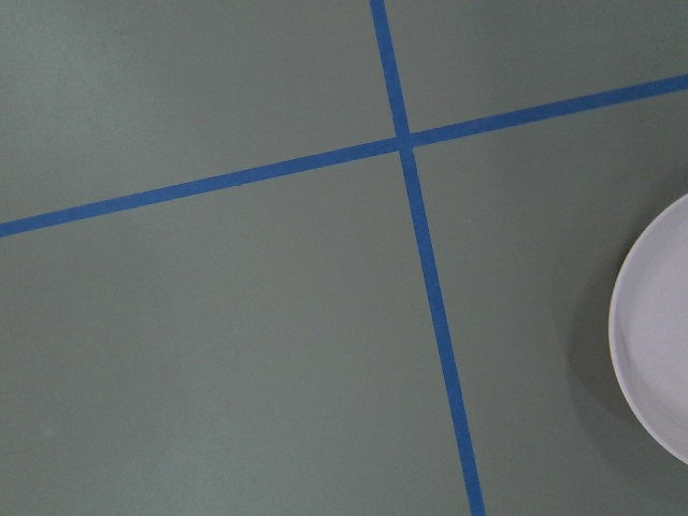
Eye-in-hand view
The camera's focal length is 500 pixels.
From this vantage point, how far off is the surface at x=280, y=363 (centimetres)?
36 cm.
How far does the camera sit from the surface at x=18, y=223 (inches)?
15 in.
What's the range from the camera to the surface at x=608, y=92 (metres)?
0.34 m.
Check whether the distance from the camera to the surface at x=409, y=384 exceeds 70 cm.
No.
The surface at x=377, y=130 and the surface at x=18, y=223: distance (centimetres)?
28 cm.
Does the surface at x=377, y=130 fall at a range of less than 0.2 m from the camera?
No.
